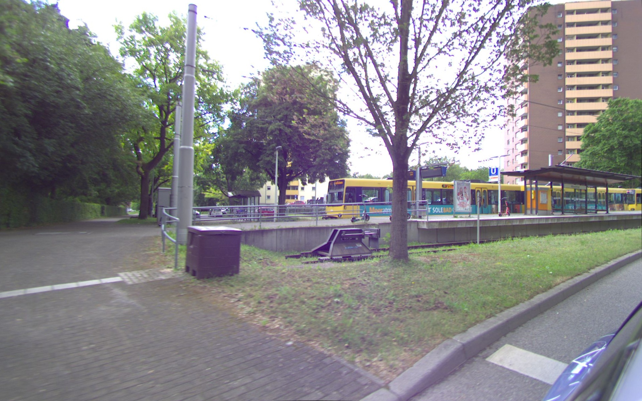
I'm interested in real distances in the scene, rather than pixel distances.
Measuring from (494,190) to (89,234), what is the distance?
2747cm

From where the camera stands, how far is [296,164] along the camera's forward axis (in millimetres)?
28359

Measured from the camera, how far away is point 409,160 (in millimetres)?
6638

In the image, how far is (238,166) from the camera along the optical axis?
34.3m

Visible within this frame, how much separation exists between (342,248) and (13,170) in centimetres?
1435

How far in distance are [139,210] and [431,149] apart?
26.4m

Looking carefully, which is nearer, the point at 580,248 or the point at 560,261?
the point at 560,261

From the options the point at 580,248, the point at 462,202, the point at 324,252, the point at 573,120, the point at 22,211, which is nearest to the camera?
the point at 580,248

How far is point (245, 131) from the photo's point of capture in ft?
90.9

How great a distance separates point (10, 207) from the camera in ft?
46.2

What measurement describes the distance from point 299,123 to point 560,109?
287 ft

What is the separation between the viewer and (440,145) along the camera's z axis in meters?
7.53

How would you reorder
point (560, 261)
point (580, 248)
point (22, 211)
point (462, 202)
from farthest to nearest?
point (462, 202), point (22, 211), point (580, 248), point (560, 261)

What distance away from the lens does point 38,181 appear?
1517 centimetres

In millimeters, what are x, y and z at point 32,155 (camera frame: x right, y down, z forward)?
(-11160, -1561, 13037)

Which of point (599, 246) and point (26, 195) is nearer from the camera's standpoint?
point (599, 246)

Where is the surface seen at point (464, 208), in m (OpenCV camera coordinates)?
(9.31, 0.70, 20.84)

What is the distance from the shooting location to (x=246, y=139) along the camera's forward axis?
28788mm

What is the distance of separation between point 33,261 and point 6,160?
28.9ft

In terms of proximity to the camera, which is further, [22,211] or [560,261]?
[22,211]

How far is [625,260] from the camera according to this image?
7398mm

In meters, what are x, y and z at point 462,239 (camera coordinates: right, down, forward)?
(7.38, 2.07, 16.84)

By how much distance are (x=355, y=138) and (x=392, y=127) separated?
2.96 feet
